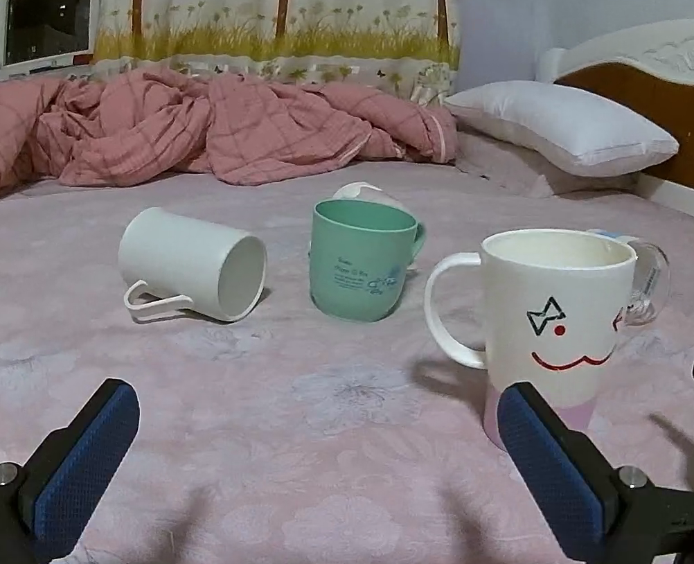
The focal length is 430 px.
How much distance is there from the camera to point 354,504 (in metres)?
0.17

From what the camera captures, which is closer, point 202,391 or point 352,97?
point 202,391

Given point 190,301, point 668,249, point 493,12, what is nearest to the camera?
point 190,301

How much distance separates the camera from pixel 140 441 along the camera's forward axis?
0.19 metres

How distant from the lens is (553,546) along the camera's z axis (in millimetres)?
142

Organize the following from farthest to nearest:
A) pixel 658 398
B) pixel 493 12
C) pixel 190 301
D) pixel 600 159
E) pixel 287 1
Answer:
pixel 493 12, pixel 287 1, pixel 600 159, pixel 190 301, pixel 658 398

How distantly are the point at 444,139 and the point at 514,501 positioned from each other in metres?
1.15

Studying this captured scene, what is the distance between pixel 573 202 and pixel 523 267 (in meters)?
0.82

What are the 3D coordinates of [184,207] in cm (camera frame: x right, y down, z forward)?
(-27.1, -12.4, 67.0)

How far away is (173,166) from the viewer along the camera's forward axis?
0.97 meters

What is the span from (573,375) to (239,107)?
103.1cm

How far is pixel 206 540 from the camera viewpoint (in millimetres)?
143

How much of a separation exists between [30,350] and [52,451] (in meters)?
0.25

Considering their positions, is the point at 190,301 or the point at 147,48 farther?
the point at 147,48

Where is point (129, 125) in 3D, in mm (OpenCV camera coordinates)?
(-516, -372, 875)

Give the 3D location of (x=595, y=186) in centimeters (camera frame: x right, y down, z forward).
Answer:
(65.4, -23.7, 95.5)

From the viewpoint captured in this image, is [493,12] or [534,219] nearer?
[534,219]

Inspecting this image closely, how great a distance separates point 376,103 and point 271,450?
112.5 centimetres

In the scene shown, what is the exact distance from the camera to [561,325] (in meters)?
0.17

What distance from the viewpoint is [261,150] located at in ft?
3.22

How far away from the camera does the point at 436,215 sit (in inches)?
26.54

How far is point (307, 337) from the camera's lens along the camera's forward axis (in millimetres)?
318

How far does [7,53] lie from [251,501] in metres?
1.87
